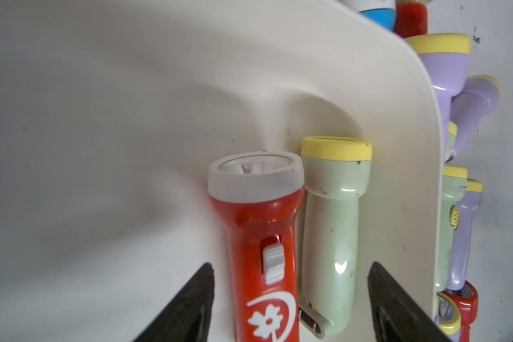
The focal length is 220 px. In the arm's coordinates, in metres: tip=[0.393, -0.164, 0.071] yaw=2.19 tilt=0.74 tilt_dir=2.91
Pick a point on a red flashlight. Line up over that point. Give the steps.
Red flashlight: pixel (259, 227)
Where the gripper would land: (276, 260)
Offset right in the picture ≈ -0.009 m
Offset up in the picture ≈ 0.016 m
Picture right, in the arm's axes = (cos(yaw), sin(yaw)) = (cos(2.19), sin(2.19)) = (-0.580, 0.814)
Picture up, in the arm's axes = (-sin(yaw), cos(yaw)) = (-0.814, -0.580)
Move = offset right × picture right + offset up × picture up = -0.009 × (-0.580, 0.814) + 0.016 × (-0.814, -0.580) = (-0.008, -0.017) m
New position = tip + move = (0.393, -0.164) + (-0.008, -0.017) = (0.385, -0.181) m
Distance to move = √((-0.008)² + (-0.017)²) = 0.019 m
Lined up before moving (within 0.02 m)? 0.019 < 0.02, so yes
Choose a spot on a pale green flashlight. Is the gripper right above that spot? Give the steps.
Pale green flashlight: pixel (334, 227)
Where the gripper would land: (276, 260)
Offset right in the picture ≈ 0.048 m
Offset up in the picture ≈ 0.003 m
Picture right, in the arm's axes = (cos(yaw), sin(yaw)) = (cos(2.19), sin(2.19)) = (-0.580, 0.814)
Picture up, in the arm's axes = (-sin(yaw), cos(yaw)) = (-0.814, -0.580)
Move = offset right × picture right + offset up × picture up = 0.048 × (-0.580, 0.814) + 0.003 × (-0.814, -0.580) = (-0.030, 0.037) m
New position = tip + move = (0.393, -0.164) + (-0.030, 0.037) = (0.363, -0.127) m
Distance to move = √((-0.030)² + 0.037²) = 0.048 m
Lined up (within 0.02 m)? 0.048 ≥ 0.02, so no
